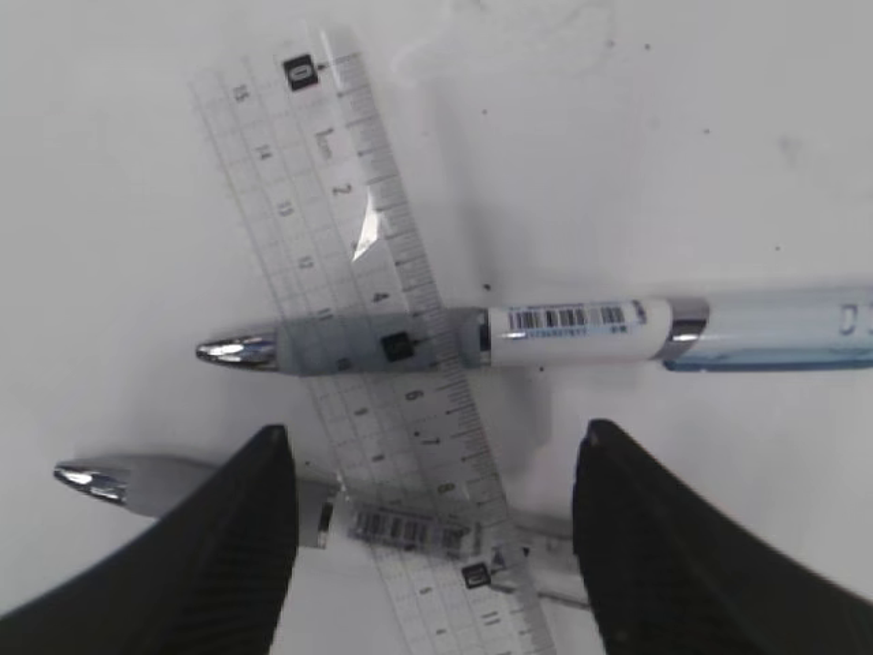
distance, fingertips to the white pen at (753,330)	2.5 inches
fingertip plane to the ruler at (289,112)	0.7 inches
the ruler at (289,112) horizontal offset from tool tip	Left by 0.9 inches
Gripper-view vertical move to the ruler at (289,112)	Up
